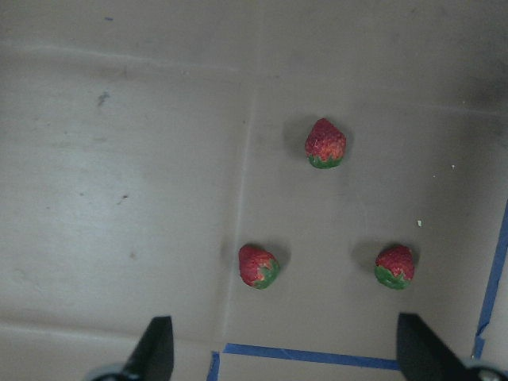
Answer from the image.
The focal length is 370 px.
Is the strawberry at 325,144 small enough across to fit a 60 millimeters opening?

Yes.

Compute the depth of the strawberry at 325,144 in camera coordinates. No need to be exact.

11 inches.

